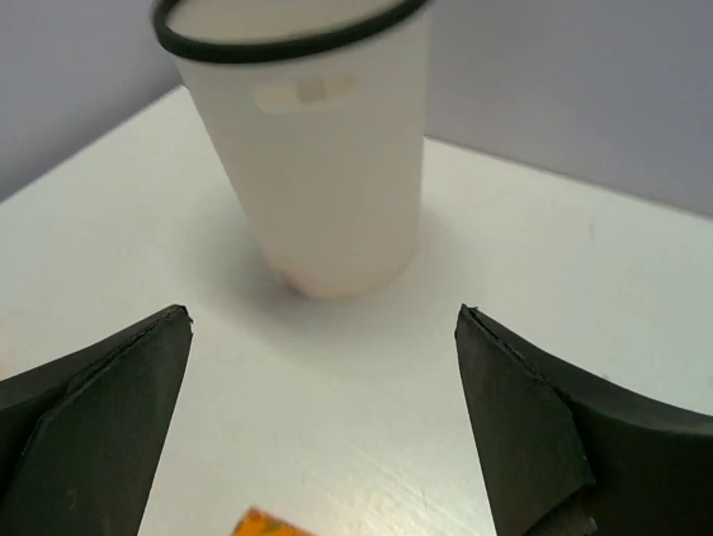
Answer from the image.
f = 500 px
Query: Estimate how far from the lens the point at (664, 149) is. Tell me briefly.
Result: Maybe 0.460 meters.
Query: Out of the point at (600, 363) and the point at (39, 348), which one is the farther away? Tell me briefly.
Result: My answer is the point at (39, 348).
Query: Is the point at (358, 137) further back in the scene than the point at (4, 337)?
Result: Nope.
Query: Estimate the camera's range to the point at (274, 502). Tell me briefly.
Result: Somewhere near 0.347 meters.
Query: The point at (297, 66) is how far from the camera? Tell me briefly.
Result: Approximately 0.282 meters.
